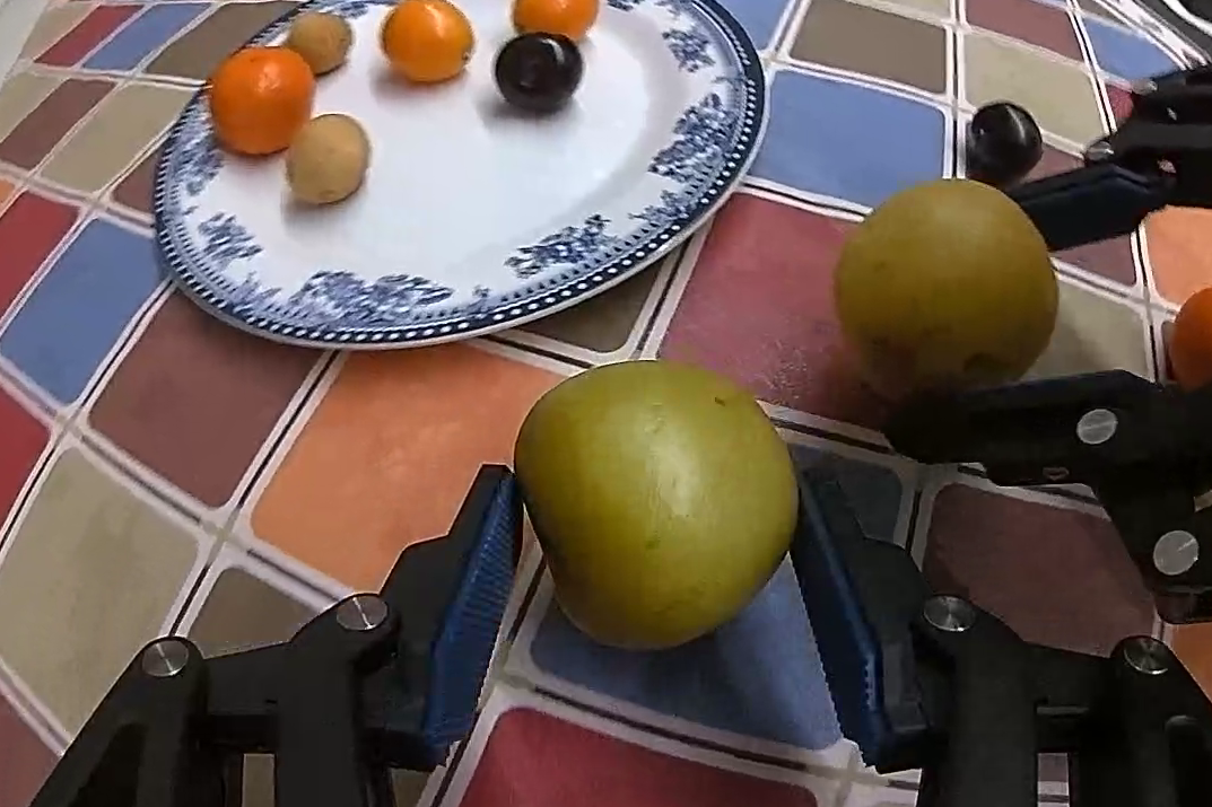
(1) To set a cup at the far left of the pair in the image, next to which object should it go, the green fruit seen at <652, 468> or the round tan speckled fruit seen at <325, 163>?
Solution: the round tan speckled fruit
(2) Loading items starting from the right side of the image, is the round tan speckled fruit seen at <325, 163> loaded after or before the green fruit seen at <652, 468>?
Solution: after
